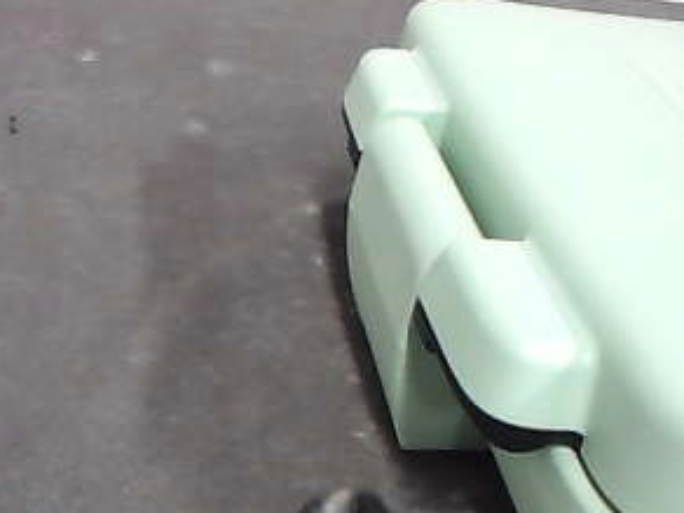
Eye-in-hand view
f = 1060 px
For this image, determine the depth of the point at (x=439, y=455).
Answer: 31.6 centimeters
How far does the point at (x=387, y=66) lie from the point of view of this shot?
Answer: 35.8 centimeters
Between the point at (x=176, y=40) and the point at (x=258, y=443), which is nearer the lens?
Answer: the point at (x=258, y=443)
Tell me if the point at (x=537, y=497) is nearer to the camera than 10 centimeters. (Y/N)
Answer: N
